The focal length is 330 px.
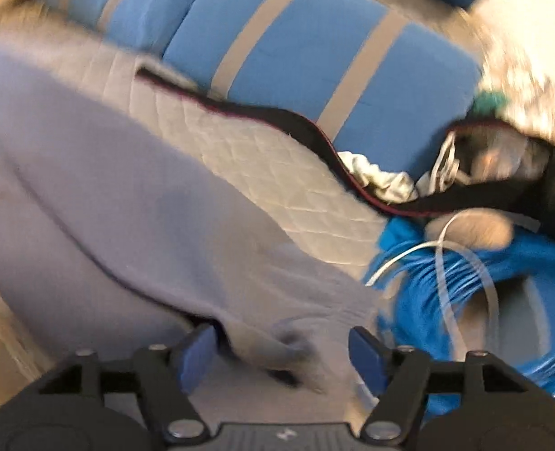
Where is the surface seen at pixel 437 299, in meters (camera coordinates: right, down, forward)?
(0.188, 0.084, 0.356)

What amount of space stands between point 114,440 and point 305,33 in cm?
65.0

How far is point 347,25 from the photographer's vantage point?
1.764ft

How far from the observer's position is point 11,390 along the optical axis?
0.465 feet

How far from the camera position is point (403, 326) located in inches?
12.21

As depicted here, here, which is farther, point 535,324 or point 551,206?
point 551,206

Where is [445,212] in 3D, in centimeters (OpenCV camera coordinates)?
(24.2, -2.2, 44.3)

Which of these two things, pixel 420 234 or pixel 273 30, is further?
pixel 273 30

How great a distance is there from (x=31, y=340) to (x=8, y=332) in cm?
2.1

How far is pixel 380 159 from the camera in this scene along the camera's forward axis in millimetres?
555

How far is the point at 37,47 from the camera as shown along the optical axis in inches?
19.77

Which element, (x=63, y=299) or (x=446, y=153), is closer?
(x=63, y=299)

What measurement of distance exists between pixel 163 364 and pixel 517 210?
49.2 centimetres

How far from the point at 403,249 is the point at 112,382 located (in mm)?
420

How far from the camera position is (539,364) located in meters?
0.201

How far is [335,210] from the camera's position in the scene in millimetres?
458

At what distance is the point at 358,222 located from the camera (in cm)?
46.4
